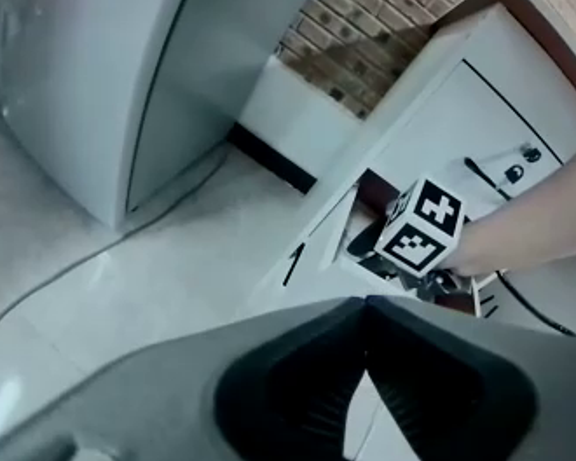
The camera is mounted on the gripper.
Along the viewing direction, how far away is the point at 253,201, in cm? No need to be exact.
89 cm.

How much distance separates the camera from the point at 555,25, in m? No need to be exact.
0.11 m.

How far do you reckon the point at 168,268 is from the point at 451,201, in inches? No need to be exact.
24 in.

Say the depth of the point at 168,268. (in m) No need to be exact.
0.64 m.

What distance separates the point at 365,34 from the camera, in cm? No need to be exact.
64 cm.

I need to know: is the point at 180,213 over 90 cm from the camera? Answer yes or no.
No.

